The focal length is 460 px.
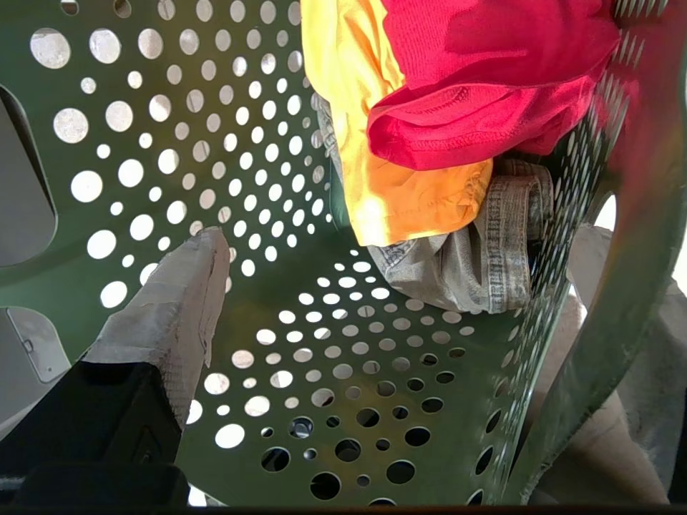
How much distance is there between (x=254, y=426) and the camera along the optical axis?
12.87 inches

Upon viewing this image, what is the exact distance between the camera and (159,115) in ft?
1.01

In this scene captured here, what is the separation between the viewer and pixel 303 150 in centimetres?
43.0

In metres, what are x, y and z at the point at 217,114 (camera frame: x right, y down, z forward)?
(-0.093, -0.105, 0.346)

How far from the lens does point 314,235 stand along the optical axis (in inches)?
18.30

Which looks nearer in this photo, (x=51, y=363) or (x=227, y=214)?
(x=227, y=214)

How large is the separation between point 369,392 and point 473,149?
192 mm

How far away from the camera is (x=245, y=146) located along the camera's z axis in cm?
37.7

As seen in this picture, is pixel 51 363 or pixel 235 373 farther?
pixel 51 363

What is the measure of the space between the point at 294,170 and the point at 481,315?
21.4cm

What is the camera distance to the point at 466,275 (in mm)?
357

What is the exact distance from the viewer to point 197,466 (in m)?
0.30

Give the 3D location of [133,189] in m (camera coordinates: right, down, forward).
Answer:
(-0.138, -0.044, 0.309)

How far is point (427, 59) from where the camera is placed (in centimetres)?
23.9

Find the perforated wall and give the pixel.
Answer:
(582,182)

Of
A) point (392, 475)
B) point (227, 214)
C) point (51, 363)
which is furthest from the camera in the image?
point (51, 363)

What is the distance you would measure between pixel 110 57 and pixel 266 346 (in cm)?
23.1

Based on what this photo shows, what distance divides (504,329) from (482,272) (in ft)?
0.22
